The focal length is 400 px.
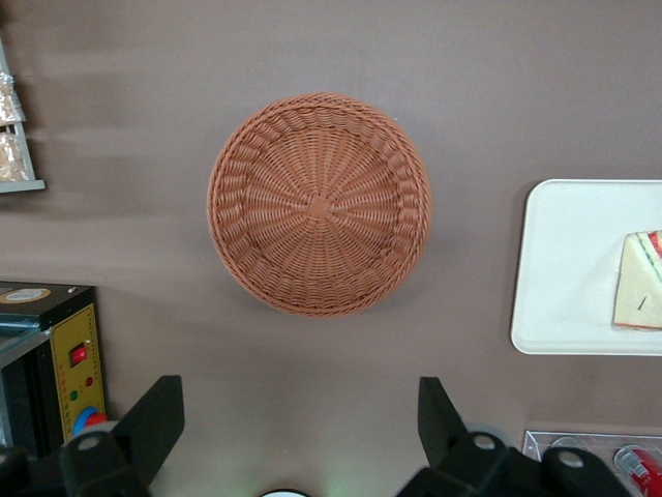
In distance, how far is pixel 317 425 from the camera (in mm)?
663

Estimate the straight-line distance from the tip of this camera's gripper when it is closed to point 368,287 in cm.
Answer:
40.2

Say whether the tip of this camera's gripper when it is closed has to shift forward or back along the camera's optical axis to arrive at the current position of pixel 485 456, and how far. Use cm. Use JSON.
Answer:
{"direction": "back", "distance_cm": 6.5}

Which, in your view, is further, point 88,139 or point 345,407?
point 345,407

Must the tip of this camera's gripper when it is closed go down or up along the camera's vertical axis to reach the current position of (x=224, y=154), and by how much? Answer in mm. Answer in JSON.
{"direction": "up", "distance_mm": 178}

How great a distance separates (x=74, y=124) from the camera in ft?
1.829

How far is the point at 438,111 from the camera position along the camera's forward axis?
540 millimetres

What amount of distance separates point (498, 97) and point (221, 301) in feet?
1.605

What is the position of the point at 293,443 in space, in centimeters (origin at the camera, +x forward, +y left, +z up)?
(67.3, 6.8, -31.9)

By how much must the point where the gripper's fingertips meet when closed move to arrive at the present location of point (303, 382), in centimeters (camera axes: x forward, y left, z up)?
(48.1, 3.7, -15.4)

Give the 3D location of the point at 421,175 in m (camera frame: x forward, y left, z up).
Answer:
(0.503, -0.110, 0.098)

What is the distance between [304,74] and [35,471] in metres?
0.525

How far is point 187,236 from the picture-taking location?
0.592 meters

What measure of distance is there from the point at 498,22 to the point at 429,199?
245 mm

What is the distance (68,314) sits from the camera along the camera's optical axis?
0.548m

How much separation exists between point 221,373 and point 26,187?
383 mm

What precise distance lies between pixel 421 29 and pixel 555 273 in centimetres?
39.1

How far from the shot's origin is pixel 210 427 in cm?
67.0

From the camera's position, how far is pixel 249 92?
54.1 centimetres

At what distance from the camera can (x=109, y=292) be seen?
2.022 ft

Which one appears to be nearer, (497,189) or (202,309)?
(497,189)

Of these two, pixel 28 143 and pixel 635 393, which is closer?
pixel 28 143

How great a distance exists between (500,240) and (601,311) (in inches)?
7.65

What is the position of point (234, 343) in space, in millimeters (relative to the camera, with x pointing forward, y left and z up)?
(631, 157, -141)

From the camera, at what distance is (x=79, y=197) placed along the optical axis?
58.2cm
